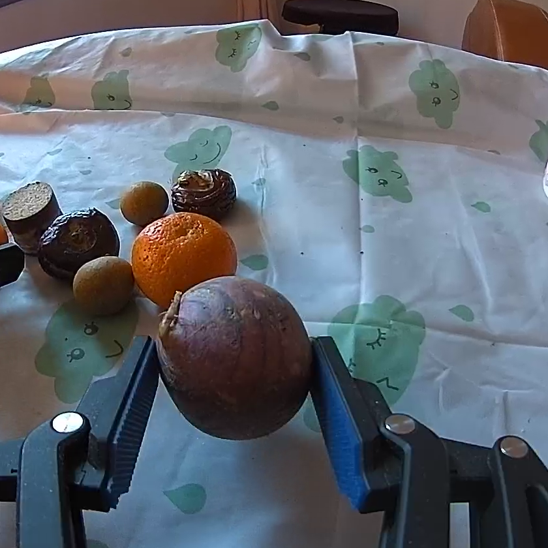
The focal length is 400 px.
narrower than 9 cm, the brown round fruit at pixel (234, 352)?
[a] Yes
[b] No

a

